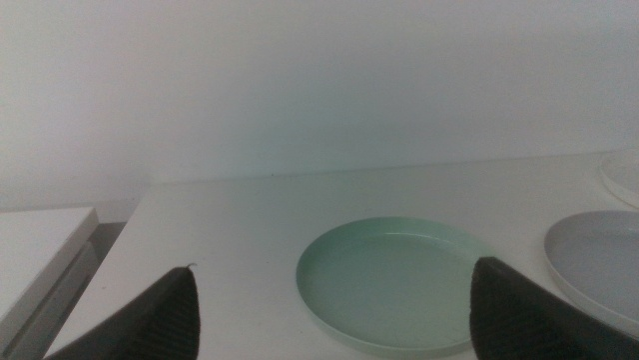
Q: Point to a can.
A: The camera can't see the can from here.
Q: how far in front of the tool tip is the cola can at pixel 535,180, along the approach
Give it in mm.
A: This photo doesn't show any cola can.
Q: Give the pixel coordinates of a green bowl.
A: 394,283
